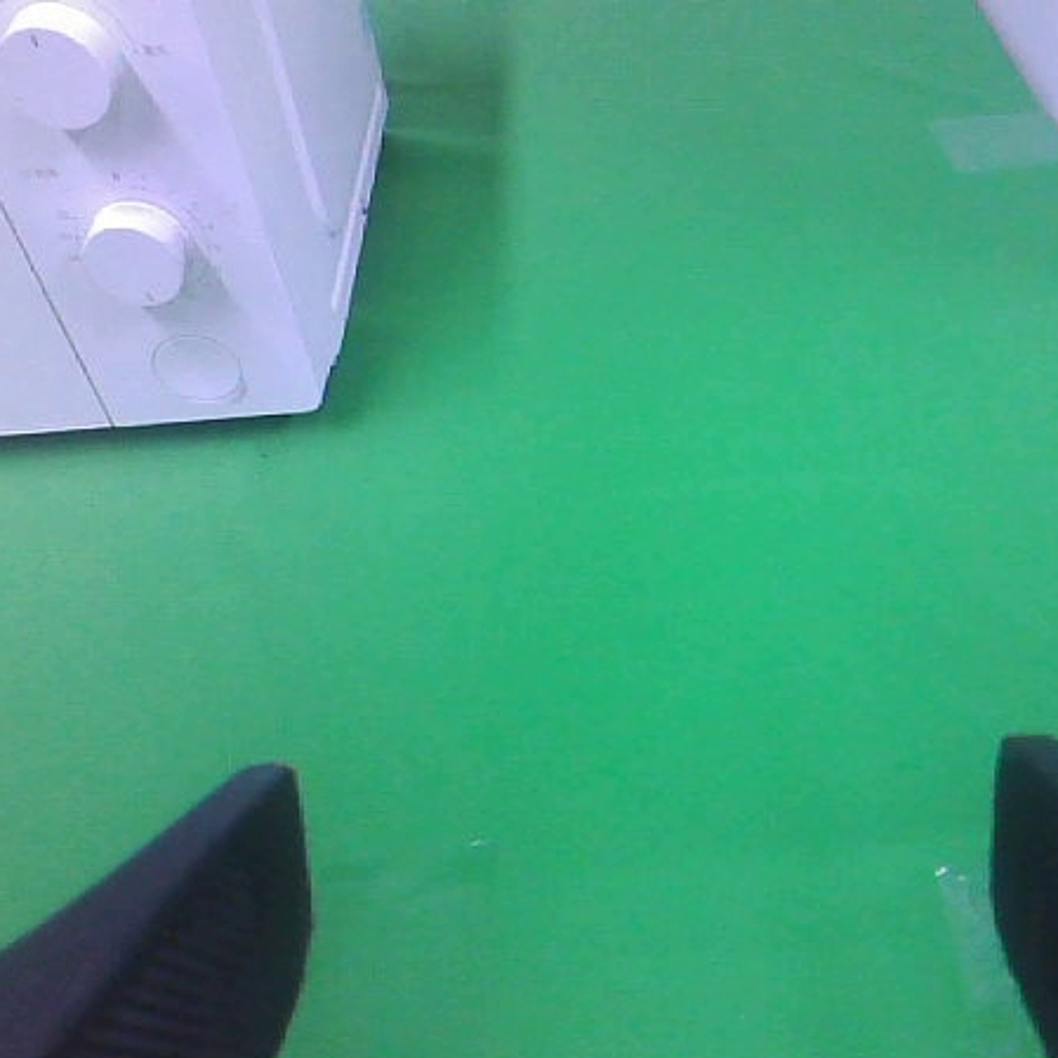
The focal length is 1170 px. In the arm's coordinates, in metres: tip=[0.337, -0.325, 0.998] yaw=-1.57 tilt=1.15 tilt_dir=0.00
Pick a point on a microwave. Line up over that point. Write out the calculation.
Microwave: pixel (116, 225)
Going straight down, the gripper lands: below the image
Offset right in the image ≈ -0.185 m
Offset up in the image ≈ 0.330 m
Image right, in the arm's axes = (cos(yaw), sin(yaw)) = (cos(-1.57), sin(-1.57)) = (0.001, -1.000)
Image up, in the arm's axes = (-sin(yaw), cos(yaw)) = (1.000, 0.001)
Move = offset right * image right + offset up * image up = -0.185 * (0.001, -1.000) + 0.330 * (1.000, 0.001) = (0.330, 0.185) m
Target = tip + move = (0.337, -0.325) + (0.330, 0.185) = (0.667, -0.140) m
Length of the move = sqrt(0.330^2 + 0.185^2) = 0.378 m
Lined up before moving (within 0.02 m)? 0.378 >= 0.02, so no
